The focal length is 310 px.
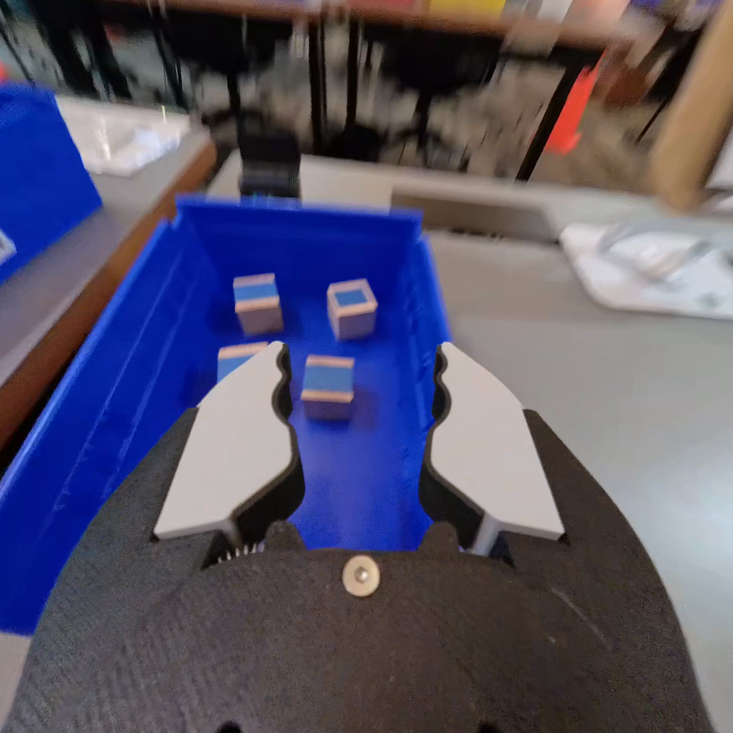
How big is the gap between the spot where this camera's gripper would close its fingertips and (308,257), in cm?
19.8

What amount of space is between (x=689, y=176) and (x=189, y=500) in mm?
407

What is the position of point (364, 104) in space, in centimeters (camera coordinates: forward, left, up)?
(262.5, 1.8, 223.3)

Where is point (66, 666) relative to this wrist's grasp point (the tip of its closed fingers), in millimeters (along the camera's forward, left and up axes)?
(-101, 41, -52)

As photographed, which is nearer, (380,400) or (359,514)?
(359,514)

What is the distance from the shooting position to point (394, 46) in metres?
1.233

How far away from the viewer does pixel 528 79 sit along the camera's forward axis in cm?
345.1

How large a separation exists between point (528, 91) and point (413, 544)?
454.7 cm

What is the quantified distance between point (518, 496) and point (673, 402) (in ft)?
1.205

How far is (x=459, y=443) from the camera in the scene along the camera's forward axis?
79 millimetres

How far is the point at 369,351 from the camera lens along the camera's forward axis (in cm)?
31.2

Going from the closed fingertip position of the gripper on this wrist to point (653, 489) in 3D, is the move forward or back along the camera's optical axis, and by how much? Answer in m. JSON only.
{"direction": "forward", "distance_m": 0.114}

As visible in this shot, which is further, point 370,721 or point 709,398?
point 709,398

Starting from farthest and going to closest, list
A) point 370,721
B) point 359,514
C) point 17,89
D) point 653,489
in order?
1. point 17,89
2. point 653,489
3. point 359,514
4. point 370,721

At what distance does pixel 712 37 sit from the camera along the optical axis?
0.719 feet

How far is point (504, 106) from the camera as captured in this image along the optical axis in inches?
113.35

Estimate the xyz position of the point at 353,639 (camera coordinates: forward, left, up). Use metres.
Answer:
(0.043, 0.002, -0.038)

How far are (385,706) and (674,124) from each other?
0.395 metres

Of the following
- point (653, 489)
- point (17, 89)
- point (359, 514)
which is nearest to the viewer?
point (359, 514)

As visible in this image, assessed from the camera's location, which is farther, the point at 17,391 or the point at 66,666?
the point at 17,391

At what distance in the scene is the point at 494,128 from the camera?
2.547 meters

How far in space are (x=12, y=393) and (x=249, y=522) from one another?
0.306 metres

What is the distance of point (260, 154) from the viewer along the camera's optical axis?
39.7 centimetres

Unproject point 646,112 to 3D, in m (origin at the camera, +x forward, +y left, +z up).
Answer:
(3.060, -2.783, 2.524)

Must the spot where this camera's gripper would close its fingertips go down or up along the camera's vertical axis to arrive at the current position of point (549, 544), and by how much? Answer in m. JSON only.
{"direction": "down", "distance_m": 0.043}

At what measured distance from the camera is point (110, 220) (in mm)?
354
